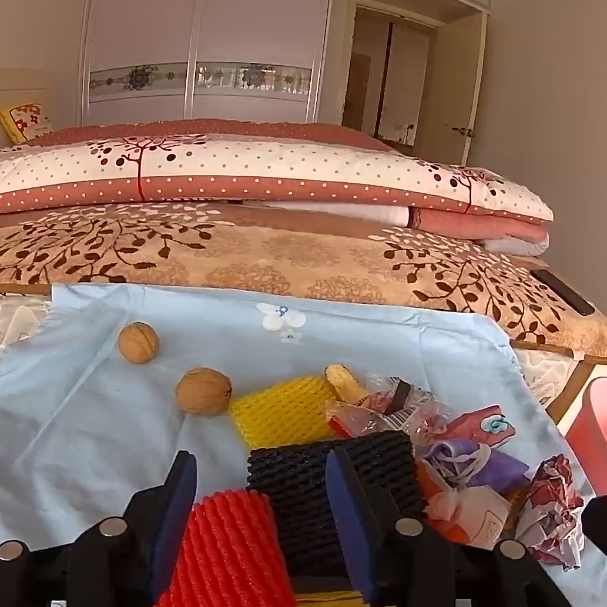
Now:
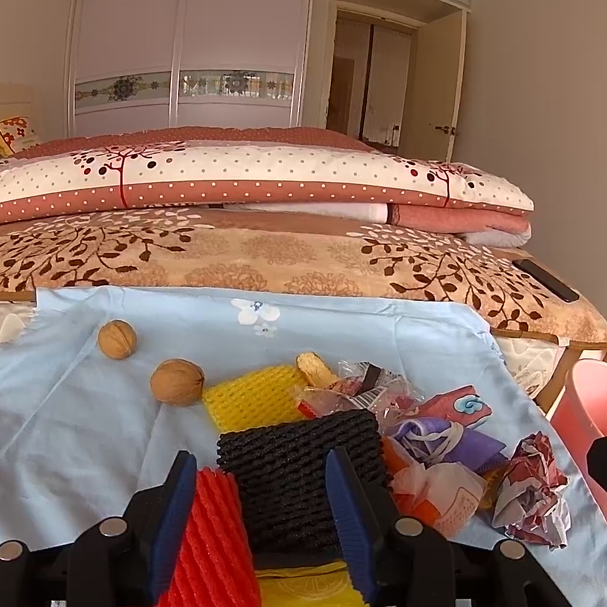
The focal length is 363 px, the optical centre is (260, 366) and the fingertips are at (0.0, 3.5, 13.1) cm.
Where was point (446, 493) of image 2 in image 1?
[475, 517]
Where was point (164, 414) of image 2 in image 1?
[189, 425]
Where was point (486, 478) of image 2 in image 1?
[510, 500]
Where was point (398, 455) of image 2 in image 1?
[431, 478]
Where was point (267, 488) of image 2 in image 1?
[301, 509]
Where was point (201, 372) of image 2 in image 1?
[230, 384]
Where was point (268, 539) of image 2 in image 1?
[305, 563]
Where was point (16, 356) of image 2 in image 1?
[32, 356]
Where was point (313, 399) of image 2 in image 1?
[344, 416]
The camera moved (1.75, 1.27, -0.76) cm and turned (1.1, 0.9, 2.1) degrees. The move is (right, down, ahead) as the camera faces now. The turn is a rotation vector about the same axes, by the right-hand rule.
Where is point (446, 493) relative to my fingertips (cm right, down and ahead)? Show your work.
In image 1: (475, 517)
Lens distortion: too large to triangulate
Depth by eye ~ 16.3 cm
Right of the camera ~ 9.7 cm
Down from the camera ~ 6.7 cm
From the fingertips = (right, down, depth) - fingertips = (9.7, 6.7, 16.3) - (0.0, 3.5, 13.1) = (9.7, 3.2, 3.2) cm
Between the fingers? no
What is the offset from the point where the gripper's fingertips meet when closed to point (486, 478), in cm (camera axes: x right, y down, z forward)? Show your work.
In image 1: (510, 500)
Lens distortion: too large to triangulate
Depth by eye ~ 19.6 cm
Right of the camera ~ 14.8 cm
Down from the camera ~ 7.4 cm
From the fingertips = (right, down, depth) - fingertips = (14.8, 7.4, 19.6) - (0.0, 3.5, 13.1) = (14.8, 3.9, 6.5) cm
Between the fingers? no
